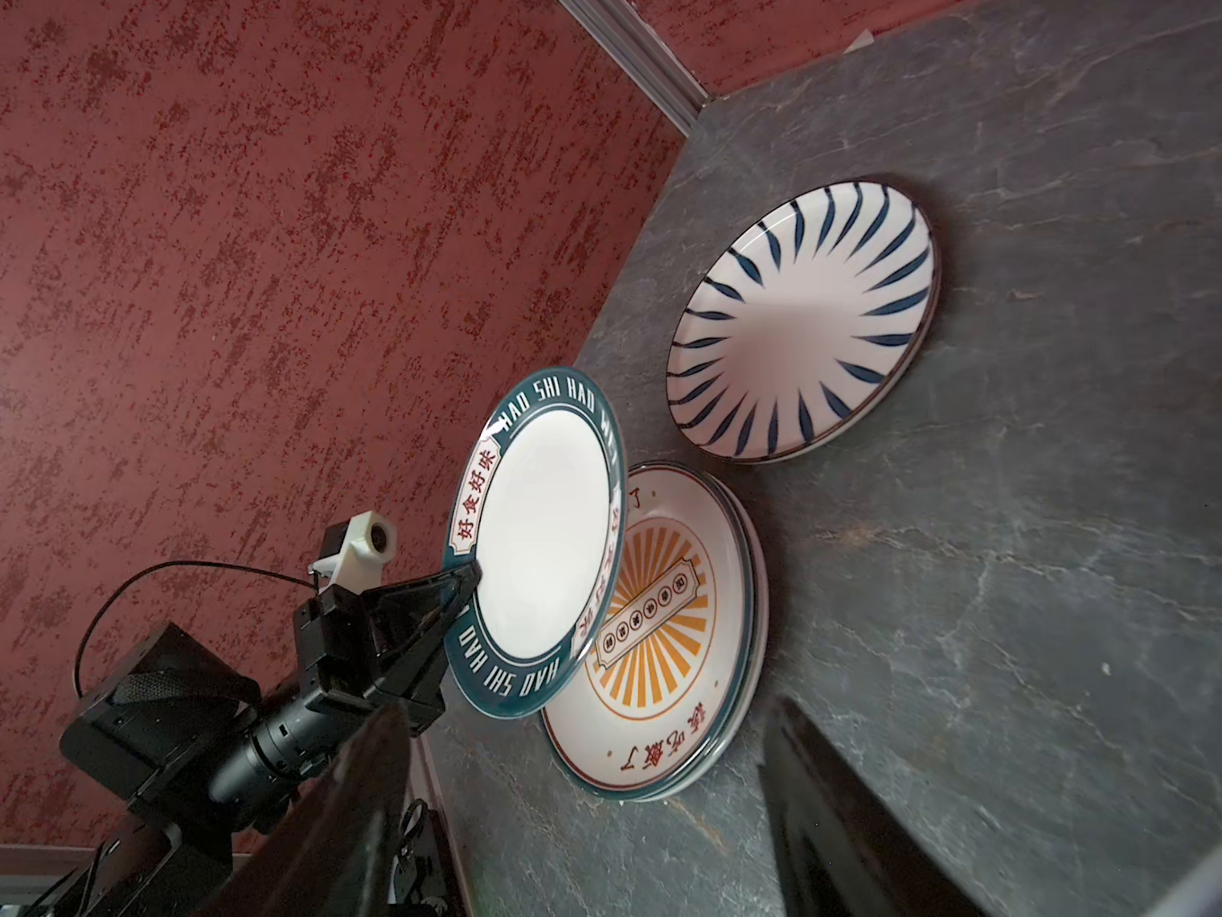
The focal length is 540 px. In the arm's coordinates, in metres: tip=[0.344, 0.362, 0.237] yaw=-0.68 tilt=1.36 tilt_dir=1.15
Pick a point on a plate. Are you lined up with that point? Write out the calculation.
Plate: at (798, 335)
Going straight down, the gripper lands at: (1037, 858)
Offset right in the image ≈ 0.005 m (measured parallel to the ground, though from here the point appears left of the landing spot)
Offset up in the image ≈ 0.269 m
Image right, in the arm's axes = (cos(yaw), sin(yaw)) = (cos(-0.68), sin(-0.68)) = (0.778, -0.629)
Image up, in the arm's axes = (-sin(yaw), cos(yaw)) = (0.629, 0.778)
Move = offset right × image right + offset up × image up = 0.005 × (0.778, -0.629) + 0.269 × (0.629, 0.778) = (0.173, 0.206) m
New position = tip + move = (0.344, 0.362) + (0.173, 0.206) = (0.517, 0.568) m
Distance to move = √(0.173² + 0.206²) = 0.269 m
Lined up (within 0.02 m)? 0.269 ≥ 0.02, so no
